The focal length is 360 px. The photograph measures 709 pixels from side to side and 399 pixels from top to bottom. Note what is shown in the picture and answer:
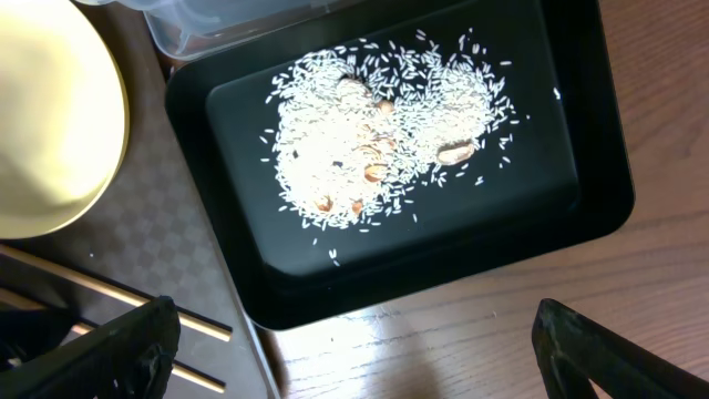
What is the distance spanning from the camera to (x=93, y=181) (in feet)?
0.884

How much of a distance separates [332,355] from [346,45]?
9.54 inches

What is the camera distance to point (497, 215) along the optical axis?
274mm

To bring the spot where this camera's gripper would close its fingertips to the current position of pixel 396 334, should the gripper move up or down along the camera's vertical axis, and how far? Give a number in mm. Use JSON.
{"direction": "down", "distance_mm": 77}

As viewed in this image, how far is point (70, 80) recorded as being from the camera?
0.842ft

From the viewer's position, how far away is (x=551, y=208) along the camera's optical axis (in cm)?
27.3

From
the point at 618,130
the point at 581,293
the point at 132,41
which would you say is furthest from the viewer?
the point at 581,293

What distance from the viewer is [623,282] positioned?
0.285m

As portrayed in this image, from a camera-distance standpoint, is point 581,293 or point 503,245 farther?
point 581,293

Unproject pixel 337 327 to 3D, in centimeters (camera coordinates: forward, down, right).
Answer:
(29.3, 10.6, -1.1)

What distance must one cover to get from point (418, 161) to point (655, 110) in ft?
0.586

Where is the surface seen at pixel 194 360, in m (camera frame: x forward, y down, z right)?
(0.294, 0.134, -0.129)

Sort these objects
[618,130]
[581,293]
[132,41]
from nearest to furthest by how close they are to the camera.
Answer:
1. [618,130]
2. [132,41]
3. [581,293]

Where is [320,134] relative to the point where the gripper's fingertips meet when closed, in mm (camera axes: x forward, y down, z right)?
(167, -81, -22)

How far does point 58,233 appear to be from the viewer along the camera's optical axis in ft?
0.911

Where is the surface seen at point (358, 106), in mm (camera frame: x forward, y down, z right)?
(259, -65, 5)

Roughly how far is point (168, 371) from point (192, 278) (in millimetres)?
205

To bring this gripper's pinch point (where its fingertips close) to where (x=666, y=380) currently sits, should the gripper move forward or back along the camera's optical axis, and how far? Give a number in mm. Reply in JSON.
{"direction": "back", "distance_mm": 37}

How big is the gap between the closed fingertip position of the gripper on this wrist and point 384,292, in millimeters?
166

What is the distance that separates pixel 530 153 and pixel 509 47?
0.078m

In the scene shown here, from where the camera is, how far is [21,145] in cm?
26.5

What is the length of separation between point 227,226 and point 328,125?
0.102m

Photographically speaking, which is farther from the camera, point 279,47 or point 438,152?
point 438,152

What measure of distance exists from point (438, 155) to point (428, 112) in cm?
3.2

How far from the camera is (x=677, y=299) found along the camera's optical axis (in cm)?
28.7

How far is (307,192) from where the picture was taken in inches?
10.63

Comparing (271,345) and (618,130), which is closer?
(618,130)
